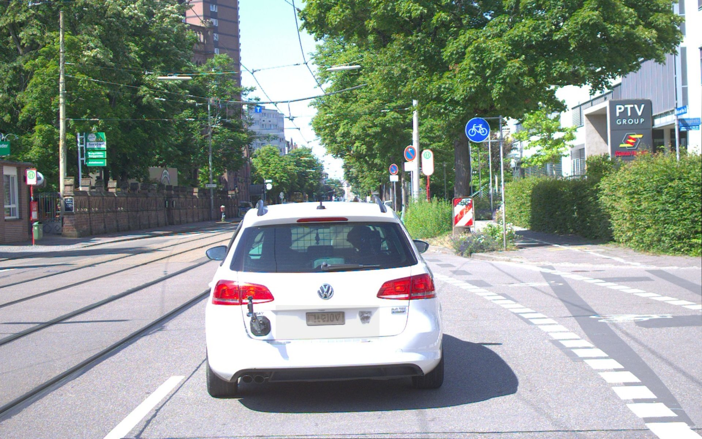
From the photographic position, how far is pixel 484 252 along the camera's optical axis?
101 ft

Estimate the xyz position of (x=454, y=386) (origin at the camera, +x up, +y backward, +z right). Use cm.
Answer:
(-115, -846, 71)

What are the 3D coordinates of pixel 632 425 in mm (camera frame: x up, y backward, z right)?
(-1353, -8113, 1837)

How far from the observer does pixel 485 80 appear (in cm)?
2981

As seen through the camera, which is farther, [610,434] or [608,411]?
[608,411]

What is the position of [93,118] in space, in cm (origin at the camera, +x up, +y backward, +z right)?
(510, -6665, -1358)

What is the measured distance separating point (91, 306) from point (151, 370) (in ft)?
25.5

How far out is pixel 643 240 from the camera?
28157 mm

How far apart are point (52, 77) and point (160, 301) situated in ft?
158

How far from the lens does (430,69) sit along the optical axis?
32626mm

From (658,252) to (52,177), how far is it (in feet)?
114

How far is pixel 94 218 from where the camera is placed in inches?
2425

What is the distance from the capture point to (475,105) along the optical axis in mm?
31561

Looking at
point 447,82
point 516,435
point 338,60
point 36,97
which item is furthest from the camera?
point 338,60

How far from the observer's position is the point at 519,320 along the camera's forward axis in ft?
47.5

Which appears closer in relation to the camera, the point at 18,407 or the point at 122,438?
the point at 122,438

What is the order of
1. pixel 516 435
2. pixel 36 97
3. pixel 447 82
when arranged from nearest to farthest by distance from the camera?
pixel 516 435, pixel 447 82, pixel 36 97

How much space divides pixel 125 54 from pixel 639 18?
43.0 metres

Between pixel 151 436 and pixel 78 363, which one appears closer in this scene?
pixel 151 436

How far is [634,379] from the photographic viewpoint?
32.7ft

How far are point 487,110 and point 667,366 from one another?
2504cm

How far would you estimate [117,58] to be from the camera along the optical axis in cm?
6928

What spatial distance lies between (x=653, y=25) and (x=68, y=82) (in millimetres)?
40263
